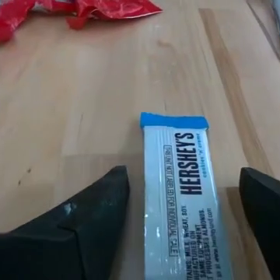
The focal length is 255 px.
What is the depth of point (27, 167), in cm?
11.0
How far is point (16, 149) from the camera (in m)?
0.115
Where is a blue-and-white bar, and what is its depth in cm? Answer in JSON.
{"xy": [180, 194], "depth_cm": 10.5}
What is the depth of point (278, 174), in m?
0.116
